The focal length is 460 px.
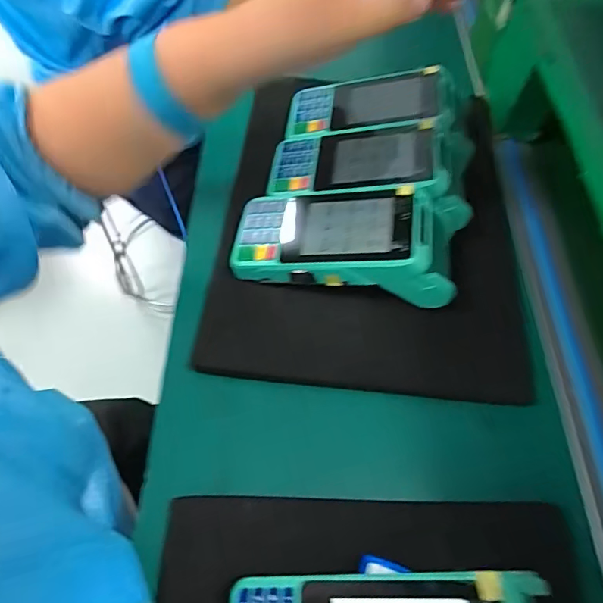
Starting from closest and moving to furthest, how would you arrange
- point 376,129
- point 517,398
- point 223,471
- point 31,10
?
point 223,471
point 517,398
point 376,129
point 31,10

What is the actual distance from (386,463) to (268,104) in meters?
0.354

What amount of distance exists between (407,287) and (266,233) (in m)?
0.118

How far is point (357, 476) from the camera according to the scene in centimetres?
30.4

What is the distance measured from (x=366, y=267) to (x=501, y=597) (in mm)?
204

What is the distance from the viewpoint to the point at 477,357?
34.3 cm

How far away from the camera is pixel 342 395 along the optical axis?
0.337 metres

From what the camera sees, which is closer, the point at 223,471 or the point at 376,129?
the point at 223,471

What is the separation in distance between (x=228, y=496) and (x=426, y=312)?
0.195 m

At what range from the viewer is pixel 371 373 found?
344mm

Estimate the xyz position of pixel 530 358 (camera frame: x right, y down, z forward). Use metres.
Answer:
(0.170, 0.042, 0.340)

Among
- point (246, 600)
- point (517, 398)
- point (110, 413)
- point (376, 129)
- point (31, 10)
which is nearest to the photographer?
point (246, 600)

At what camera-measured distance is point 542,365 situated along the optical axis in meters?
0.343

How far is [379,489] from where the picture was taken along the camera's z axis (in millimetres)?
300

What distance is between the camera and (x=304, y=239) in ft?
1.158

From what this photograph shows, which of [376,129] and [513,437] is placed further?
[376,129]

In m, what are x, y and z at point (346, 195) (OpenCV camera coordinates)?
(0.036, -0.085, 0.365)

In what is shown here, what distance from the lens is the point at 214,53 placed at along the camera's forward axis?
0.270 meters

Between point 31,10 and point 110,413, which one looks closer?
point 110,413

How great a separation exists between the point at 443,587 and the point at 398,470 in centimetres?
8.5

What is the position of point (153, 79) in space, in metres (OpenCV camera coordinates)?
(-0.094, -0.141, 0.291)

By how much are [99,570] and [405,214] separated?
0.282 m

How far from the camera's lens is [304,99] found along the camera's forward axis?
0.454 meters
